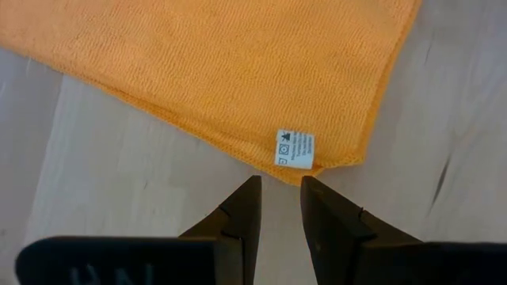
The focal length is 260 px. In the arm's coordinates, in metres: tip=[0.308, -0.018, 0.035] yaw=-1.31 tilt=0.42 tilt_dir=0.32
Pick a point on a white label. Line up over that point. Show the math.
White label: pixel (295, 150)
Spot straight below the gripper: (274, 181)
Gap right in the picture ~ 0.011 m
Gap up in the picture ~ 0.018 m
Picture right, in the arm's axes = (cos(yaw), sin(yaw)) = (cos(-1.31), sin(-1.31)) = (0.258, -0.966)
Picture up, in the arm's axes = (-sin(yaw), cos(yaw)) = (0.966, 0.258)
Move = gap right * picture right + gap up * picture up = 0.011 * (0.258, -0.966) + 0.018 * (0.966, 0.258) = (0.020, -0.006) m
New position = tip + move = (0.308, -0.018) + (0.020, -0.006) = (0.328, -0.024) m
Distance to move = sqrt(0.020**2 + (-0.006)**2) = 0.021 m
Lined up before moving (within 0.02 m)? 0.021 >= 0.02, so no
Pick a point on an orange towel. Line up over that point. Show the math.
Orange towel: pixel (242, 68)
Spot straight below the gripper: (274, 181)
Gap right in the picture ~ -0.019 m
Gap up in the picture ~ 0.068 m
Picture right, in the arm's axes = (cos(yaw), sin(yaw)) = (cos(-1.31), sin(-1.31)) = (0.258, -0.966)
Picture up, in the arm's axes = (-sin(yaw), cos(yaw)) = (0.966, 0.258)
Move = gap right * picture right + gap up * picture up = -0.019 * (0.258, -0.966) + 0.068 * (0.966, 0.258) = (0.061, 0.036) m
New position = tip + move = (0.308, -0.018) + (0.061, 0.036) = (0.369, 0.018) m
Distance to move = sqrt(0.061**2 + 0.036**2) = 0.071 m
Lined up before moving (within 0.02 m)? 0.071 >= 0.02, so no
